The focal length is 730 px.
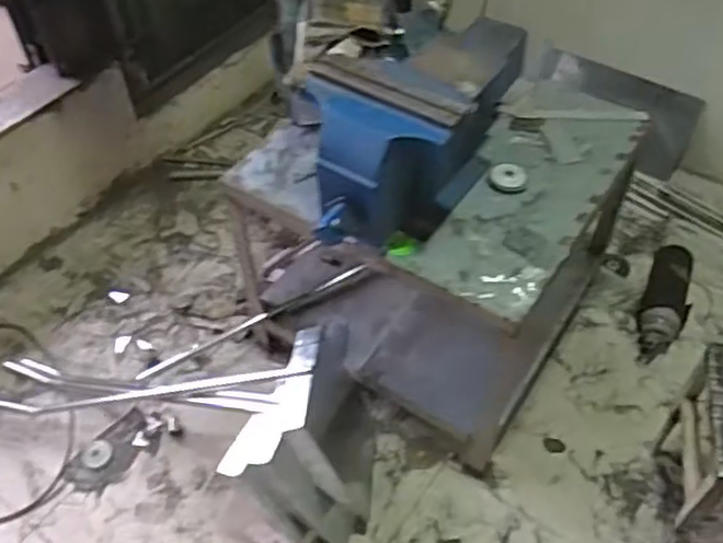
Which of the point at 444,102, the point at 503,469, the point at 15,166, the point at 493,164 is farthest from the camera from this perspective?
the point at 15,166

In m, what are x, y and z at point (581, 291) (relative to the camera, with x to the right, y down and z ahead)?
(0.516, 0.048, 1.708)

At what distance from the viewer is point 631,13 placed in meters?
1.92

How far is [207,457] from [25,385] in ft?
1.58

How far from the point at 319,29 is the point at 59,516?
1097 millimetres

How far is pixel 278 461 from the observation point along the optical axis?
4.272 ft

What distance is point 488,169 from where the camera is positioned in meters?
1.33

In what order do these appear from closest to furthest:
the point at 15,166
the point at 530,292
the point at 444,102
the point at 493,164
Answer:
1. the point at 444,102
2. the point at 530,292
3. the point at 493,164
4. the point at 15,166

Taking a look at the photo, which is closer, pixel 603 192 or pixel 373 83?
pixel 373 83

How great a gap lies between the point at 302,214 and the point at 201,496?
2.084ft

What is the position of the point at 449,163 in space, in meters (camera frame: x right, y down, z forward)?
(0.154, -0.188, 1.269)

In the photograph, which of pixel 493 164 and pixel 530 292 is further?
pixel 493 164

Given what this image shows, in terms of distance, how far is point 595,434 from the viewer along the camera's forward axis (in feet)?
5.22

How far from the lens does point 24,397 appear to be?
1645 millimetres

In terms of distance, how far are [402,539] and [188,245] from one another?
0.94m

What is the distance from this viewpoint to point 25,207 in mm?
1810

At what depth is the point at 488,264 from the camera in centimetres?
125.1

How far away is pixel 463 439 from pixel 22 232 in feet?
3.98

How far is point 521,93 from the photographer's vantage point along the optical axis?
4.758 ft

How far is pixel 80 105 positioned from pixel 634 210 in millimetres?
1485

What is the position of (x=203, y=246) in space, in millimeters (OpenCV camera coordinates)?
(-419, -65, 1925)

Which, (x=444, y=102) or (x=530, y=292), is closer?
(x=444, y=102)

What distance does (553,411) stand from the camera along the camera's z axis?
1626 mm
